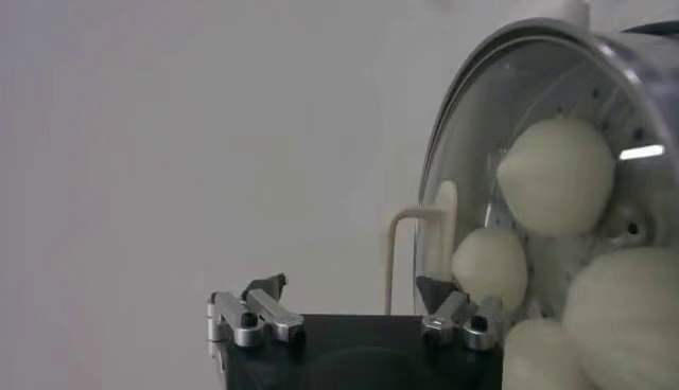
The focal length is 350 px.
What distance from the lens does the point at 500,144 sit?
29.6 centimetres

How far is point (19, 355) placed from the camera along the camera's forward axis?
1.847ft

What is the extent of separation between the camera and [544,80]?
0.234 m

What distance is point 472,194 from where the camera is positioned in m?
0.334

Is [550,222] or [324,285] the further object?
[324,285]

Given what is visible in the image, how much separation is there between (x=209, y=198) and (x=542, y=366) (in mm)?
493

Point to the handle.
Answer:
[390,246]

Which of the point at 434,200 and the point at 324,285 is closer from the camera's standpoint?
the point at 434,200

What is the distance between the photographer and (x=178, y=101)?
547mm

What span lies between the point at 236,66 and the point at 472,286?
18.22 inches

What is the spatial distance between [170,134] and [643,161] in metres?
0.573

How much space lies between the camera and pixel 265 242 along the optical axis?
0.567 metres

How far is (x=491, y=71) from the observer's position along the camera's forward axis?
0.250m

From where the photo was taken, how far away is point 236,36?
1.766 ft

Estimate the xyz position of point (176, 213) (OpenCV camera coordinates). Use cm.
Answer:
(-26.5, 2.8, 56.0)

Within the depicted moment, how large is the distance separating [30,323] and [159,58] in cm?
47.6

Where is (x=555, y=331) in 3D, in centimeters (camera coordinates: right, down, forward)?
(13.6, 8.6, 22.0)

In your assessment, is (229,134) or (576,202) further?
(229,134)
